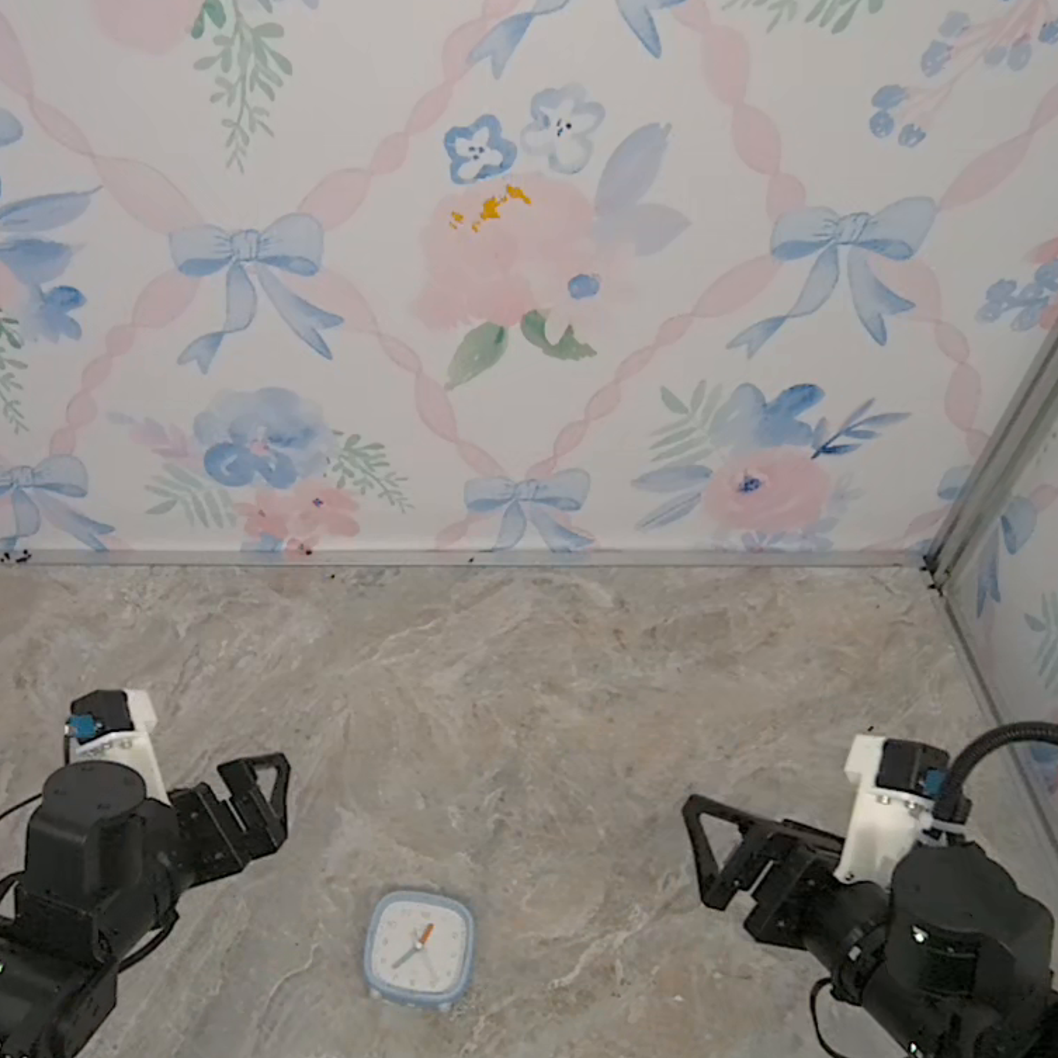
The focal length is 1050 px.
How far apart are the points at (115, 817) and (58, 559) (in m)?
0.745
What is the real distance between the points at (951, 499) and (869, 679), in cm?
25.7
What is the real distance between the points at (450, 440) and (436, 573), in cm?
15.8
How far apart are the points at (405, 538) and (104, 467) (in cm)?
35.4
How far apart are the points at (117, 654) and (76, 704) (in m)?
0.463
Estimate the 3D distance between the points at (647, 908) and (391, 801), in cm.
26.0
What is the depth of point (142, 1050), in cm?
87.7
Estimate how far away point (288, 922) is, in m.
0.954
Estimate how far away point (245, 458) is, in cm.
117.1
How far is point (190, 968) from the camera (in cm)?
92.4
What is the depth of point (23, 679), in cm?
112.4
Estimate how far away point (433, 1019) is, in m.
0.893
